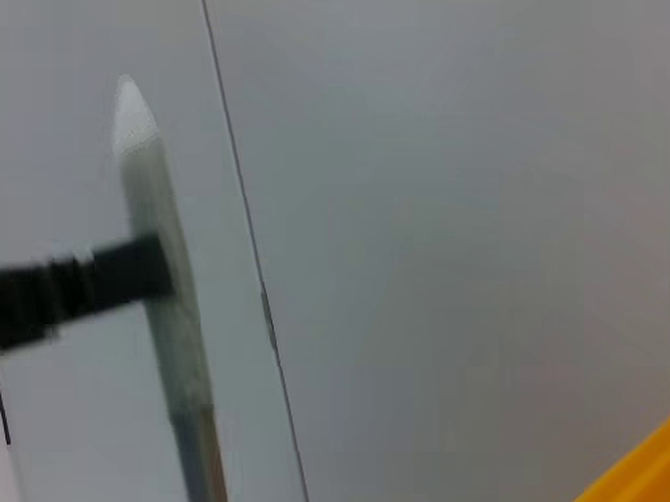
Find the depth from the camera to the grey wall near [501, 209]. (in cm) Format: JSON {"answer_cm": 51}
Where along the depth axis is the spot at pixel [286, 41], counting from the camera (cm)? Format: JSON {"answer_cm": 60}
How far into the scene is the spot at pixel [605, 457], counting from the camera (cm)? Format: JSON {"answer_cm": 49}
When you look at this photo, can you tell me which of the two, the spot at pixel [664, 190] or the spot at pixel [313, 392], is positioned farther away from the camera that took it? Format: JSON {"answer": "spot at pixel [313, 392]"}
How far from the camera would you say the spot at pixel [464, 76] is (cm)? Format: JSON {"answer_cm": 52}
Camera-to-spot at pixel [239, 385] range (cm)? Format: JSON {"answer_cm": 67}
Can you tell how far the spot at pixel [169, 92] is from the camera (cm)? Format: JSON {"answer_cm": 68}
